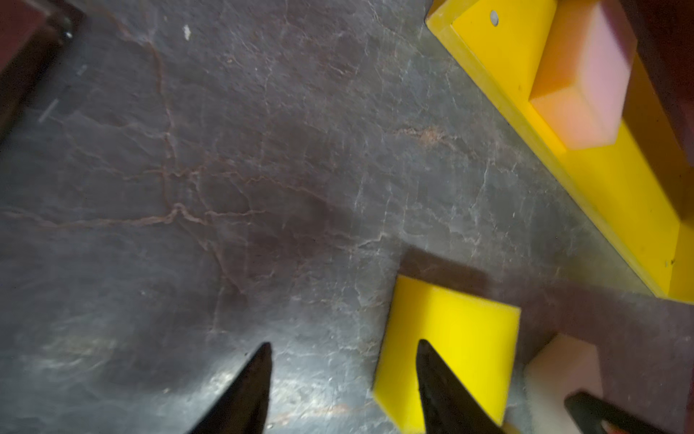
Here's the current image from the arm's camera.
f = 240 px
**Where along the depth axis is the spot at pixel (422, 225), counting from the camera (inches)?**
It's about 6.5 inches away.

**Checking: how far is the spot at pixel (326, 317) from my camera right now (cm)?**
13.6 centimeters or so.

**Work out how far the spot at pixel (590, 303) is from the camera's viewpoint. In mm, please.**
Depth: 271 millimeters.

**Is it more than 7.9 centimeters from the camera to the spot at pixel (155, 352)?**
Yes

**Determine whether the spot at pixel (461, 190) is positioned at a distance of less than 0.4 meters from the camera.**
Yes

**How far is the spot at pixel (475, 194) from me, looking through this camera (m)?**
0.188 meters, roughly.

